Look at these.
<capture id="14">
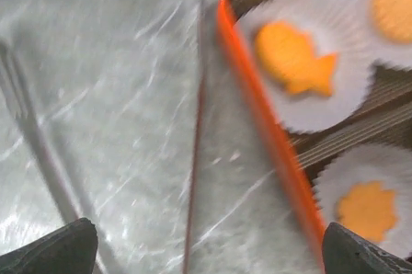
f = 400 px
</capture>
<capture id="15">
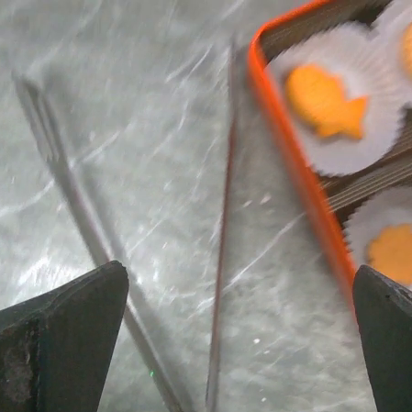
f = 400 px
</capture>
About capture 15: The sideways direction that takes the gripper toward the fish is right.
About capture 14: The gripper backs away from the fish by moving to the left.
